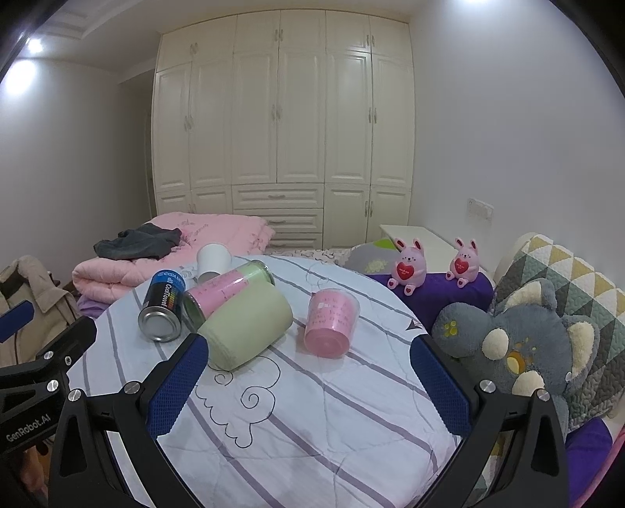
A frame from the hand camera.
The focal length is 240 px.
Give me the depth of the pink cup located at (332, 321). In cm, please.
26.7 cm.
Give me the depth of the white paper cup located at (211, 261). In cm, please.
39.9 cm.
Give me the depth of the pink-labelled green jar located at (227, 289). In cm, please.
31.6 cm.
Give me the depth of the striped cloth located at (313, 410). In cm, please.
20.8 cm.
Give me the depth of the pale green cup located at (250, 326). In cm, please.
25.5 cm.
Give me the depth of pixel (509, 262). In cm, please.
66.0 cm.
